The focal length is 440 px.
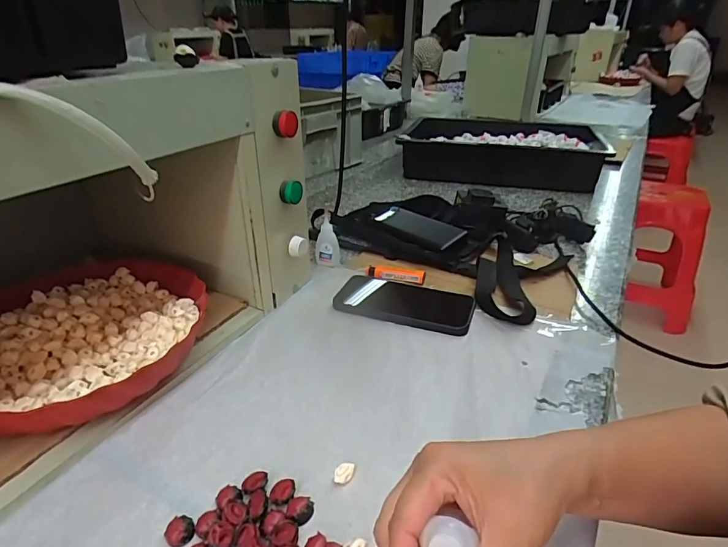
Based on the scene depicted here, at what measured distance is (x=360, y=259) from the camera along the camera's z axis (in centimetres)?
68.2

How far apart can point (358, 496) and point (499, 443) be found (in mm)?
134

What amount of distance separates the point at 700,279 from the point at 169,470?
200.3 cm

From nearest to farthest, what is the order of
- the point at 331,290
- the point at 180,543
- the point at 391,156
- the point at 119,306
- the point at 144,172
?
the point at 180,543 < the point at 144,172 < the point at 119,306 < the point at 331,290 < the point at 391,156

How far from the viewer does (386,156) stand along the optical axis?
1.277m

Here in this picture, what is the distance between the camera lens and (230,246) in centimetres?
52.5

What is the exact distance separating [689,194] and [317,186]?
1.468 metres

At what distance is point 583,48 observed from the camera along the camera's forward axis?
2.385 m

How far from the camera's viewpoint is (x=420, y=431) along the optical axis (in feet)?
1.268

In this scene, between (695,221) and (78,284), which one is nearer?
(78,284)

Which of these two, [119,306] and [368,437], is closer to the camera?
[368,437]

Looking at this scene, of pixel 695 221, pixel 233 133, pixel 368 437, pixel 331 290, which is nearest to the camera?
pixel 368 437

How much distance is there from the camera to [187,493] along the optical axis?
33.3cm

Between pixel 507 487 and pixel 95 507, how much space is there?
292 mm

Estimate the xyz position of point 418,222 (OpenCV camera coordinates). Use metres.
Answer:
(0.089, -0.084, 0.731)

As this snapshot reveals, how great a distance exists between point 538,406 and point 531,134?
2.966 ft

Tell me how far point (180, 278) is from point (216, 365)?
12.2 cm

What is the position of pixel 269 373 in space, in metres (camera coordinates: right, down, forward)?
(-0.096, 0.101, 0.453)

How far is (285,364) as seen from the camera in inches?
18.32

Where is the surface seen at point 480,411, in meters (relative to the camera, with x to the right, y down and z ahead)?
(0.106, 0.126, 0.405)

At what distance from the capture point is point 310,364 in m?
0.465

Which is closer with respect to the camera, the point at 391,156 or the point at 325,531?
the point at 325,531

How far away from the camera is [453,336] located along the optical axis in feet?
1.618
